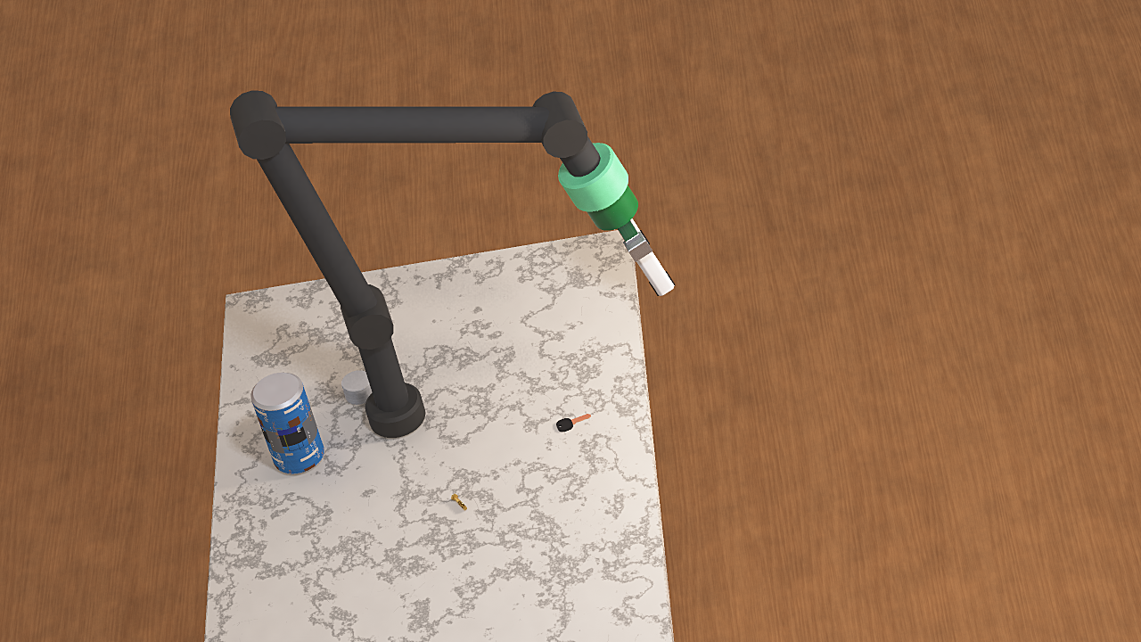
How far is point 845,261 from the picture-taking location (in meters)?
4.694

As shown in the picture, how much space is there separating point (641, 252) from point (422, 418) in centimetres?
36.8

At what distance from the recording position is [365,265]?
4.904 m

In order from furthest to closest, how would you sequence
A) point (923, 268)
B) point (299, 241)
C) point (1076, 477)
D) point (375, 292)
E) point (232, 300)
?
point (299, 241) → point (923, 268) → point (1076, 477) → point (232, 300) → point (375, 292)

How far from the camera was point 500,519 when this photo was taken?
3337 mm

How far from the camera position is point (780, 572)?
13.809ft

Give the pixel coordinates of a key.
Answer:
(569, 423)

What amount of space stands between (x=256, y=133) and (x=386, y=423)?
49.0cm

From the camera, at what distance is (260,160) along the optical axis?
3.165 meters

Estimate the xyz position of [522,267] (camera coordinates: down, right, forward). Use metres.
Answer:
(-0.072, -0.063, 3.667)

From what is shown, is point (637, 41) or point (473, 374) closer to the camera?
point (473, 374)

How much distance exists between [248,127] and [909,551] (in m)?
1.506

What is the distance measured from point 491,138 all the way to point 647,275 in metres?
0.283

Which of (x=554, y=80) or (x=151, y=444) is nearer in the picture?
(x=151, y=444)

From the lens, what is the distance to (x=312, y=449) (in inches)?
135.31

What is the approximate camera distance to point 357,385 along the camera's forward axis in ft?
11.539

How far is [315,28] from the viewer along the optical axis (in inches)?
214.85

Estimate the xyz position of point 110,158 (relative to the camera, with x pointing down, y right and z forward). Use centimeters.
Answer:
(-31.0, -87.7, 526.3)

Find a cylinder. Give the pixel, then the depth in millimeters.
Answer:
(356, 387), 3515 millimeters
